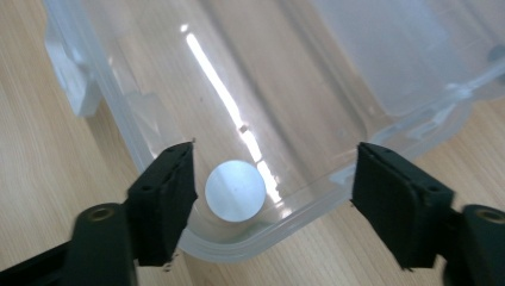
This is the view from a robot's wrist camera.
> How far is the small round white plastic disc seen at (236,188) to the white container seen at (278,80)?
11.1 centimeters
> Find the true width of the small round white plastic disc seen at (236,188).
5.1 centimeters
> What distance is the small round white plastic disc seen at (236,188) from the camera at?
22.3 centimeters
